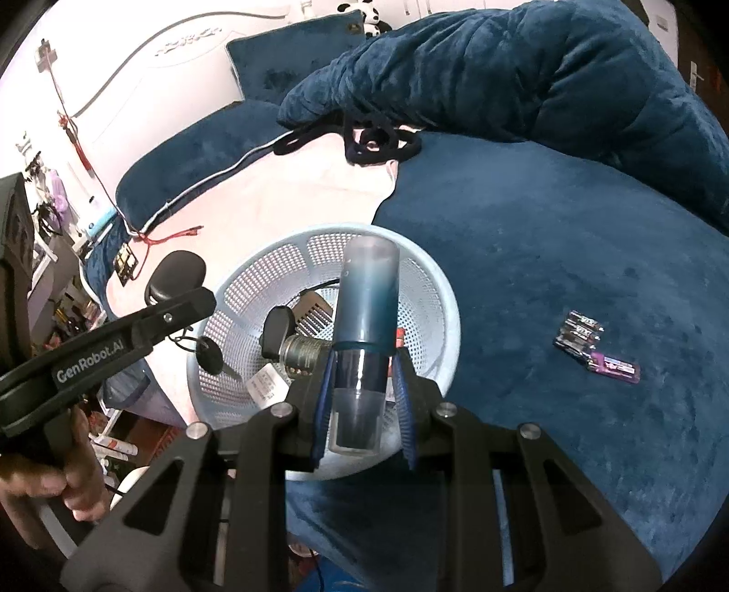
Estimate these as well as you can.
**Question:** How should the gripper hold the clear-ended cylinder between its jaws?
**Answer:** Hold it with gentle, steady pressure so the smooth plastic-looking sides neither slip nor crack.

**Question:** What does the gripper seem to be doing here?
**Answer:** It seems to be moving a held item into or out of a basket of small things on a bed.

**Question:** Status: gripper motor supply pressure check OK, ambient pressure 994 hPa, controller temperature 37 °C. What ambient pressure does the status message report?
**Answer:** The status message reports an ambient pressure of 994 hPa.

**Question:** Which of the comb at x=315, y=313 or the spot at pixel x=461, y=224 is the shorter distance from the camera?
**Answer:** the comb at x=315, y=313

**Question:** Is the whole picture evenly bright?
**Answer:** No, the middle of the scene is well lit, but the corners of the picture are dark.

**Question:** So how far is the comb at x=315, y=313 from the blue translucent tube at x=367, y=313?
**Answer:** about 21.3 centimetres

**Question:** How far is the blue translucent tube at x=367, y=313 from me, looking through this camera?
**Answer:** about 11.7 centimetres

